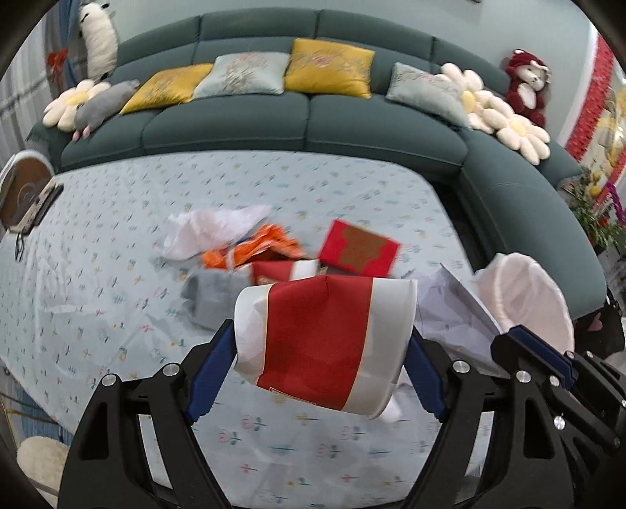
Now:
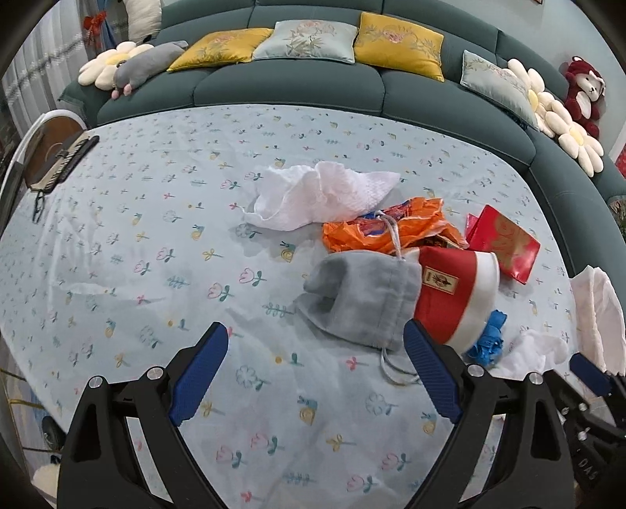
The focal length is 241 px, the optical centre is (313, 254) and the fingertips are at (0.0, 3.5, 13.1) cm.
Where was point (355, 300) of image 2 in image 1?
[206, 302]
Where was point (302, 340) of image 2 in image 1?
[187, 330]
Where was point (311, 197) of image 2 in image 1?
[195, 236]
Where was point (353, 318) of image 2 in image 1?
[208, 314]
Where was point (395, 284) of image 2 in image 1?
[228, 289]
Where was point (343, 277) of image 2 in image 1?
[197, 288]
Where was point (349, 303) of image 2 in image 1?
[203, 304]
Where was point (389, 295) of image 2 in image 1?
[226, 297]
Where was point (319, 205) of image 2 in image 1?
[201, 240]
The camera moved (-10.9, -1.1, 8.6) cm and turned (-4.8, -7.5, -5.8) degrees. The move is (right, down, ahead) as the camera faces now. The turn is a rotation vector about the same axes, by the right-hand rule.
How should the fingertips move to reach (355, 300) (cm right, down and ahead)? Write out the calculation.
Same point in image 1: (206, 302)
Lens distortion: too large to triangulate
Depth ≈ 15.4 cm
Right of the camera = (x − centre x) × depth ÷ focal length = (355 − 313) × 15.4 ÷ 241 = 2.7 cm
Down from the camera = (y − centre y) × depth ÷ focal length = (300 − 254) × 15.4 ÷ 241 = 2.9 cm
From the fingertips = (right, down, depth) − fingertips = (2.7, 2.9, 15.4) − (0.0, 3.5, 13.1) = (2.7, -0.6, 2.3) cm
If I closed now, would that point be between the fingertips? no
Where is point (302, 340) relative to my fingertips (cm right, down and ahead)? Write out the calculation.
Same point in image 1: (187, 330)
Lens distortion: too large to triangulate
Depth ≈ 17.3 cm
Right of the camera ≈ -0.9 cm
Down from the camera ≈ 6.4 cm
From the fingertips = (right, down, depth) − fingertips = (-0.9, 6.4, 17.3) − (0.0, 3.5, 13.1) = (-0.9, 2.9, 4.2) cm
If I closed now, would that point be between the fingertips? no
